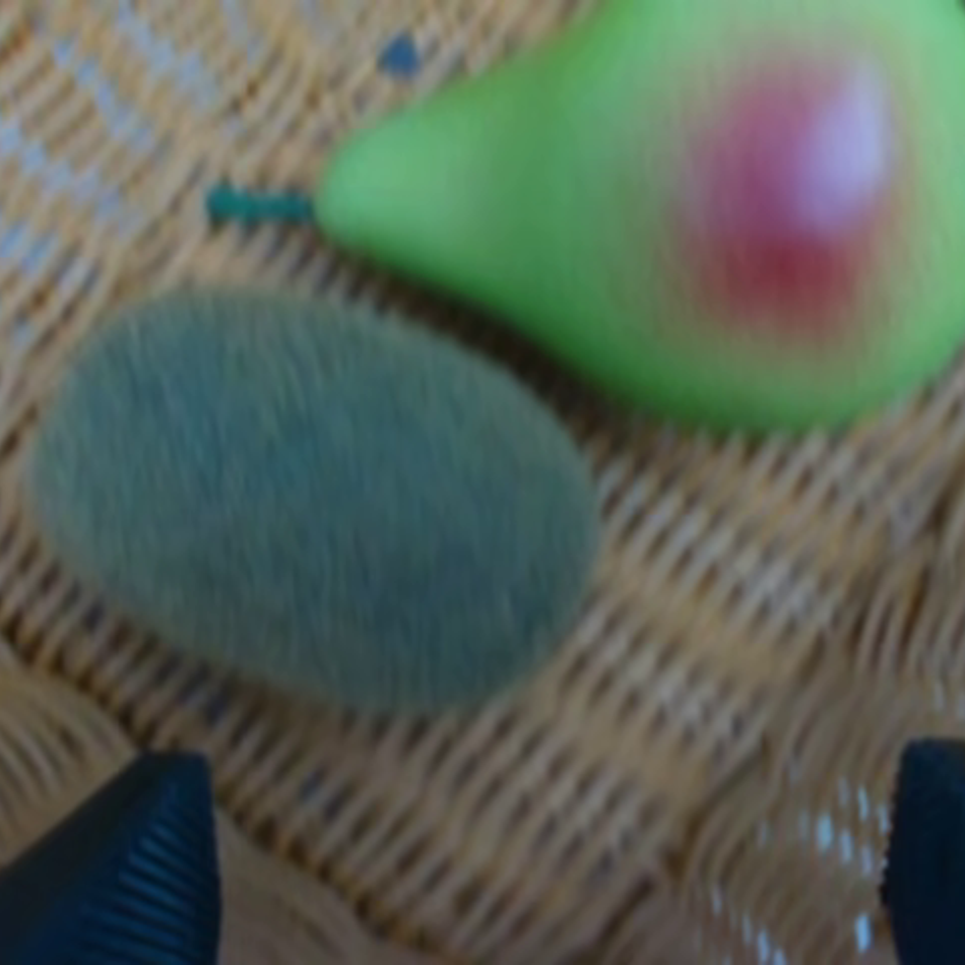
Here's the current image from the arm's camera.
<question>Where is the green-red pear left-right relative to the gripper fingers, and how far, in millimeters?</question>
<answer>My estimate is 18 mm to the right.</answer>
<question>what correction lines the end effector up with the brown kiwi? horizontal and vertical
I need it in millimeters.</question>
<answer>27 mm to the left and 15 mm up, then it's aligned.</answer>
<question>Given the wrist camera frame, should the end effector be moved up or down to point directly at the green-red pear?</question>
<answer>Nudge it up.</answer>
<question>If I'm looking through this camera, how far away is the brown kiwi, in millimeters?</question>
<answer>Roughly 147 mm.</answer>
